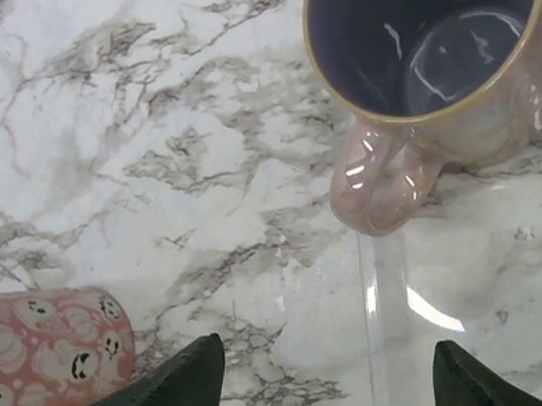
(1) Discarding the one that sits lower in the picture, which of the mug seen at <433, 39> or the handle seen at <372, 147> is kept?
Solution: The mug
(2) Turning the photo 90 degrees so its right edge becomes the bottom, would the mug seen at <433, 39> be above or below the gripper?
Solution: Below
